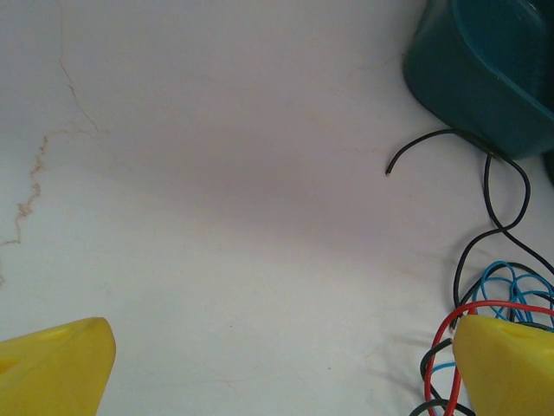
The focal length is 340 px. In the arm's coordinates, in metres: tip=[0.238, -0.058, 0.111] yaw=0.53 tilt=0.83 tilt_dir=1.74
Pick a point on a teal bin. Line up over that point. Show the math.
Teal bin: at (479, 60)
Where the gripper would land: (216, 327)
Error right in the image ≈ 0.148 m
Error up in the image ≈ 0.160 m
Image right, in the arm's axes = (cos(yaw), sin(yaw)) = (cos(0.53), sin(0.53)) = (0.863, 0.506)
Image up, in the arm's axes = (-sin(yaw), cos(yaw)) = (-0.506, 0.863)
Move = error right * image right + error up * image up = 0.148 * (0.863, 0.506) + 0.160 * (-0.506, 0.863) = (0.047, 0.213) m
New position = tip + move = (0.238, -0.058) + (0.047, 0.213) = (0.285, 0.155) m
Length of the move = sqrt(0.047^2 + 0.213^2) = 0.218 m
Lined up before the move (within 0.02 m)? 0.218 >= 0.02, so no
